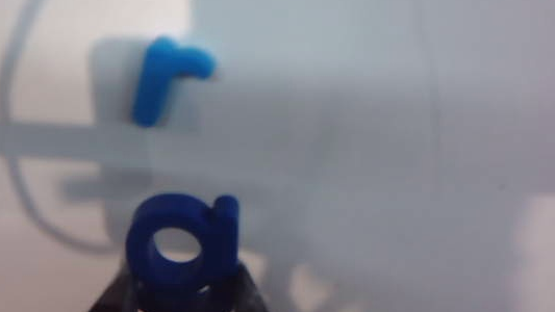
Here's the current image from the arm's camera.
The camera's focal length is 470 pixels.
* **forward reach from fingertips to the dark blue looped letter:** 0.033 m
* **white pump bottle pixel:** not found
